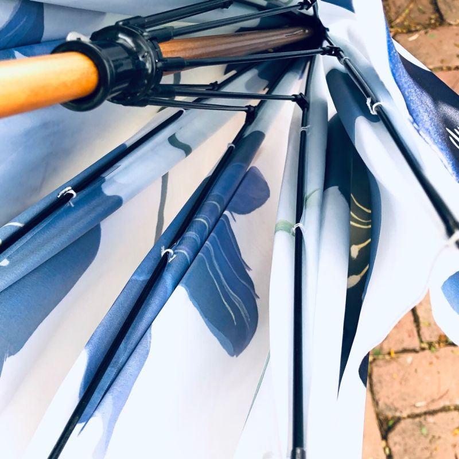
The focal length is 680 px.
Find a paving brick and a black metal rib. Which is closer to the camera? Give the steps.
Paving brick: at (428, 322), depth: about 94.4 cm
Black metal rib: at (146, 293), depth: about 46.9 cm
Depths: 46.9 < 94.4
Closer to the camera: black metal rib
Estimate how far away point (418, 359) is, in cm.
92.6
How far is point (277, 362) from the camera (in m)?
0.430
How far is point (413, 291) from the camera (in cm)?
40.5
